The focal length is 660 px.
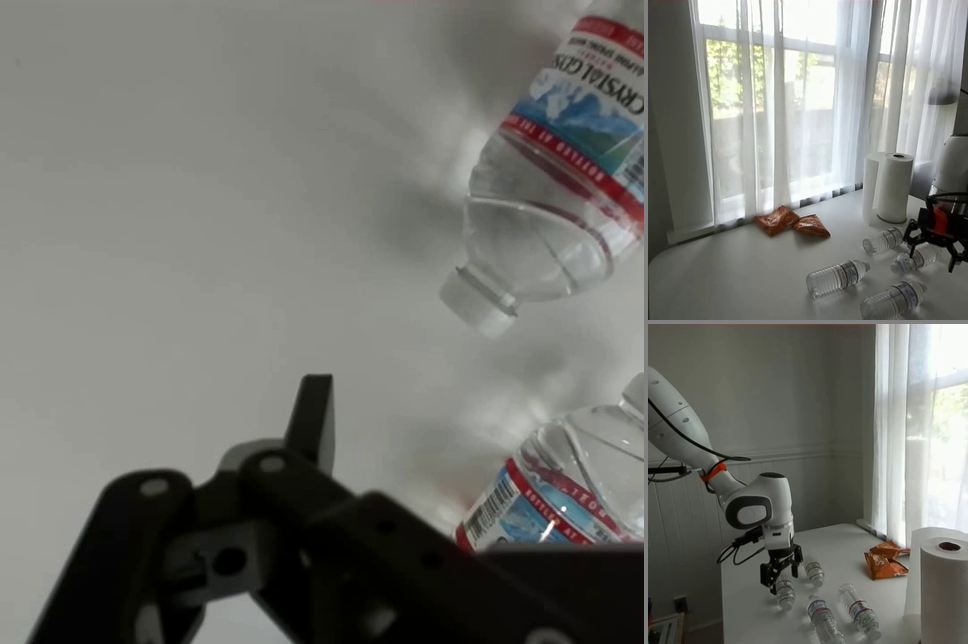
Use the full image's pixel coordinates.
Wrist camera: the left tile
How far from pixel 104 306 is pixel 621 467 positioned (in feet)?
0.670

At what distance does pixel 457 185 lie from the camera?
248 millimetres

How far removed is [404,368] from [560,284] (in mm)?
87

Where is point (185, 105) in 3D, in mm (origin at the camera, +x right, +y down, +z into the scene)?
(-48, -77, 241)

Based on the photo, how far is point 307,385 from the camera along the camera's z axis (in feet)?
0.494

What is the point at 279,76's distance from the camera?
237 mm

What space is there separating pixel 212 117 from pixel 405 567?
0.197 meters

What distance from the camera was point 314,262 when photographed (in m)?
0.258

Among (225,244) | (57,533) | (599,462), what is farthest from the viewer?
(57,533)

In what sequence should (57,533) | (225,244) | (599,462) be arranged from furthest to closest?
(57,533) > (225,244) > (599,462)

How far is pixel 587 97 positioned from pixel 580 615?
15.2 centimetres

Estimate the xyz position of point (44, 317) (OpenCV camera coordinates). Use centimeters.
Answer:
(-10.6, -0.2, 26.6)

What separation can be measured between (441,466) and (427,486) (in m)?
0.012

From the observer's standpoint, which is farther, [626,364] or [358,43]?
[626,364]

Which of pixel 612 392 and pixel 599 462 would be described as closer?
pixel 599 462

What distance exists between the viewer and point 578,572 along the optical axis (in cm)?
8.8

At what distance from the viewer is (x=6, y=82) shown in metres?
0.239

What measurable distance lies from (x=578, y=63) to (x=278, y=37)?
0.104 metres

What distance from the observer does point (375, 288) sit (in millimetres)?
261

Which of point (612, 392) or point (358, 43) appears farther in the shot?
point (612, 392)

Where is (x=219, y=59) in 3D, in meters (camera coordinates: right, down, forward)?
(-0.035, -0.092, 0.235)

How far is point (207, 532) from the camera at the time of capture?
11.2 cm

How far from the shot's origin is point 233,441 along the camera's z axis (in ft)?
0.929
